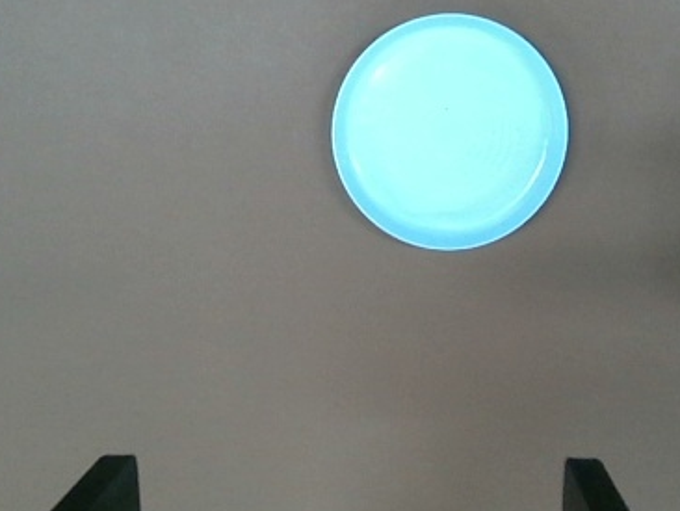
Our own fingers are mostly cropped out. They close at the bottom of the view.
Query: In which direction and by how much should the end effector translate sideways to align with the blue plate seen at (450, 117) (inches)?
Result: right 2.1 inches
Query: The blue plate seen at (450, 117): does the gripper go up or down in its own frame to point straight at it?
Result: up
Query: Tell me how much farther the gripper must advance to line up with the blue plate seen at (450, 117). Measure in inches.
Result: 16.8 inches
